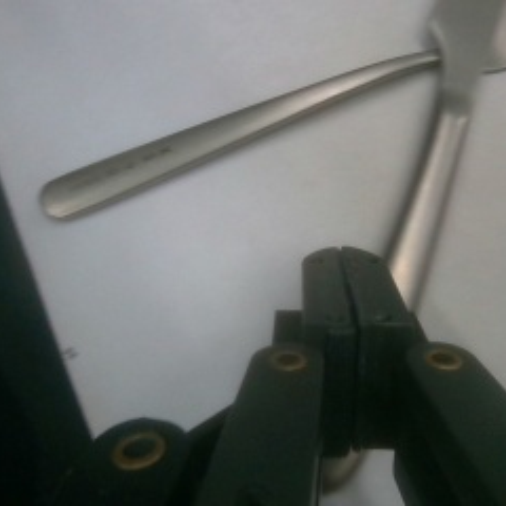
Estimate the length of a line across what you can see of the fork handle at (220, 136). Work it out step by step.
Physical span ≈ 12.5 cm
Edge pixels: (43, 206), (436, 52)
Span in the image = sqrt((436 - 43)^2 + (206 - 52)^2) = 422 px
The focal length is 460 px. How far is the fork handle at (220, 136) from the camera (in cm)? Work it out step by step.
Distance from the camera = focal length * physical span / span in the image = 460 * 12.5 / 422 = 13.6 cm
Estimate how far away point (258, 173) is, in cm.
13.1
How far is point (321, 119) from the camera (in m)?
0.138
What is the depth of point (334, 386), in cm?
7.5
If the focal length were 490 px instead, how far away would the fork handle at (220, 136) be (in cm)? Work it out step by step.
Distance from the camera = focal length * physical span / span in the image = 490 * 12.5 / 422 = 14.5 cm
